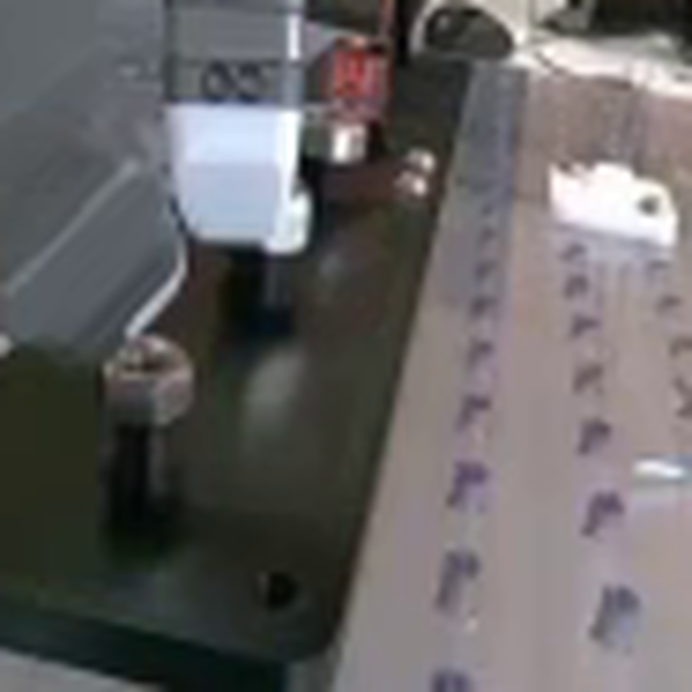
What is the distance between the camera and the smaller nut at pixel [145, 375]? ~15 cm.
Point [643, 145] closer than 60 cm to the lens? Yes.
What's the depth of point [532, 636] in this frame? ~15 cm.
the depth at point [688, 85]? ~98 cm.
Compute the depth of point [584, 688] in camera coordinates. ~14 cm.
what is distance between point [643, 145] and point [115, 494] ~31 cm.
